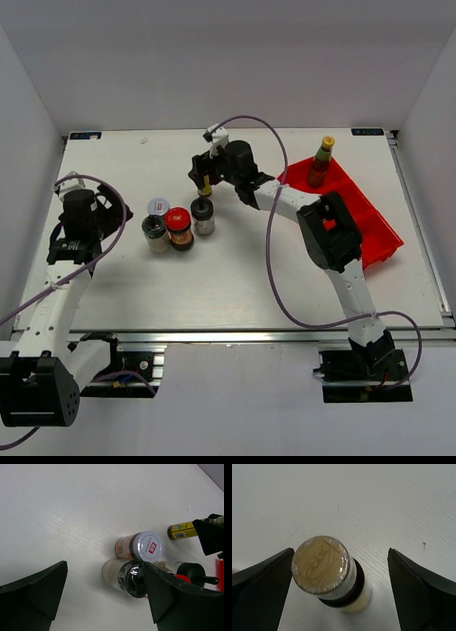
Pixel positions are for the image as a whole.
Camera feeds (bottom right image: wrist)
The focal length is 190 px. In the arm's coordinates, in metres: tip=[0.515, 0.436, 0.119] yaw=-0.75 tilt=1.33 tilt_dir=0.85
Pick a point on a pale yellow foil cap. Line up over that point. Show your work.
Pale yellow foil cap: pixel (322, 567)
Going straight down, the gripper lands at: (352, 577)
Gap right in the picture ≈ 0.001 m
Gap up in the picture ≈ -0.026 m (as if seen from straight overhead; perspective puts the point's pixel above the landing spot)
Picture right, in the arm's axes = (cos(yaw), sin(yaw)) = (cos(-0.75), sin(-0.75)) = (0.732, -0.682)
Picture up, in the arm's axes = (-sin(yaw), cos(yaw)) = (0.682, 0.732)
Move = gap right × picture right + gap up × picture up = 0.001 × (0.732, -0.682) + (-0.026) × (0.682, 0.732) = (-0.017, -0.020) m
Target = tip + move = (0.515, 0.436) + (-0.017, -0.020) = (0.498, 0.416) m
Length of the move = √((-0.017)² + (-0.020)²) = 0.026 m
Already lined up (within 0.02 m)? 0.026 ≥ 0.02, so no
